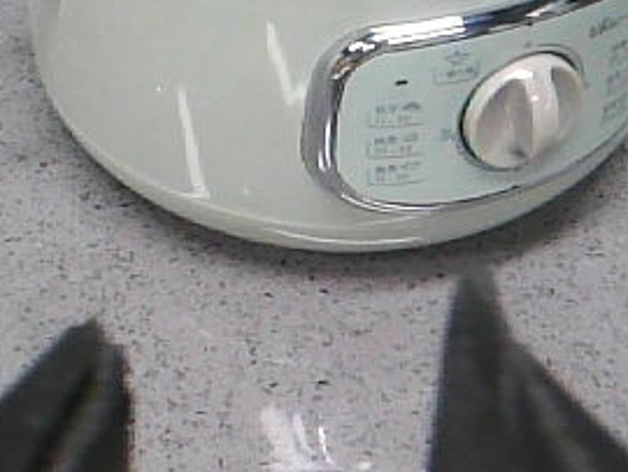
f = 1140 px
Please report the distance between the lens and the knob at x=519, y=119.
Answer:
0.333 metres.
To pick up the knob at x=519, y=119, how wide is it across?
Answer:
0.039 metres.
